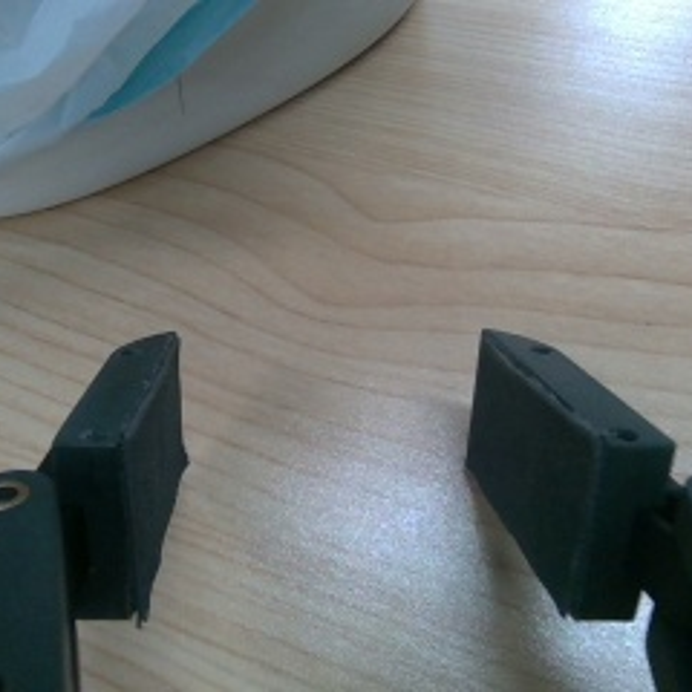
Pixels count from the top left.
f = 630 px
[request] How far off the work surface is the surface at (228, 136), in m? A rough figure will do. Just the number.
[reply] 0.00
